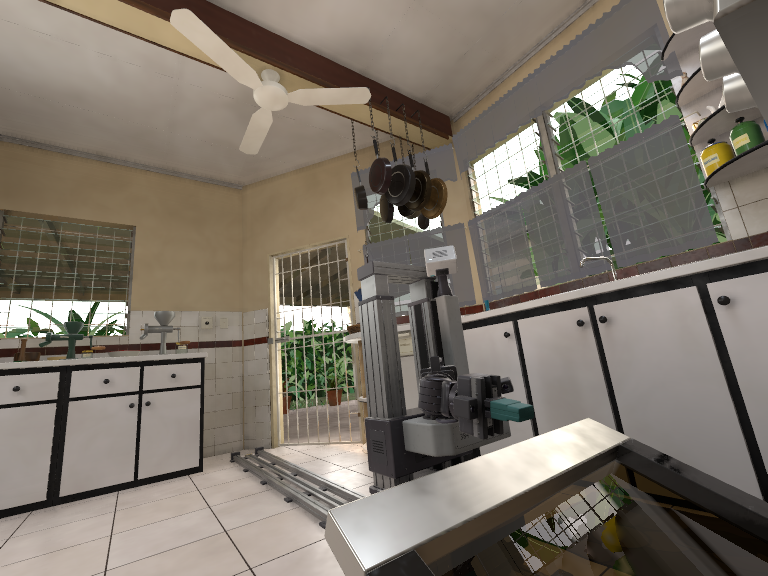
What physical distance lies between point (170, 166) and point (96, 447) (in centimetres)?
262.1

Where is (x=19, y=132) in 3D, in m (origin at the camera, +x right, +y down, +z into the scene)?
(-3.053, -1.302, 2.878)

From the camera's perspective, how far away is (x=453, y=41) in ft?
8.075

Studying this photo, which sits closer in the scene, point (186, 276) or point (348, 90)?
point (348, 90)

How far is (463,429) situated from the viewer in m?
0.578

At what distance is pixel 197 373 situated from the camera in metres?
2.779

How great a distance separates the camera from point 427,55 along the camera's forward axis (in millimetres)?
2552

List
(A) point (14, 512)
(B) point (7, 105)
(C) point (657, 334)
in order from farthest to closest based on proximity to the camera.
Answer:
(B) point (7, 105)
(A) point (14, 512)
(C) point (657, 334)

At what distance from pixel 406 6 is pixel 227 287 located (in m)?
2.928

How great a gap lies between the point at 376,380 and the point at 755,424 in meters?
1.303

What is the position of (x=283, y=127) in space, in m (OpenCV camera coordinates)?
(-0.916, -1.464, 3.134)

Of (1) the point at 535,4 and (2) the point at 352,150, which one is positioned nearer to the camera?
(1) the point at 535,4

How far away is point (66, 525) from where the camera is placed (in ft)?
5.956

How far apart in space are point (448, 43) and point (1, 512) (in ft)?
13.636

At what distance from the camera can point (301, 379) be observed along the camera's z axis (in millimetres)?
9642

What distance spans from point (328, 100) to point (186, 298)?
7.725ft

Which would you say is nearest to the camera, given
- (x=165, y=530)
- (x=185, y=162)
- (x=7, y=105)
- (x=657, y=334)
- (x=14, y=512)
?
(x=657, y=334)

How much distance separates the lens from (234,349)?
3532 millimetres

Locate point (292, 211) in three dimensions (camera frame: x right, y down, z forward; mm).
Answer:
(-985, -824, 3700)

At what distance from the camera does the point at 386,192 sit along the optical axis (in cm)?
253.7

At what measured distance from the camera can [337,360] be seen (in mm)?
10365

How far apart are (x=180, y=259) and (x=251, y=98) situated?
1.719 m
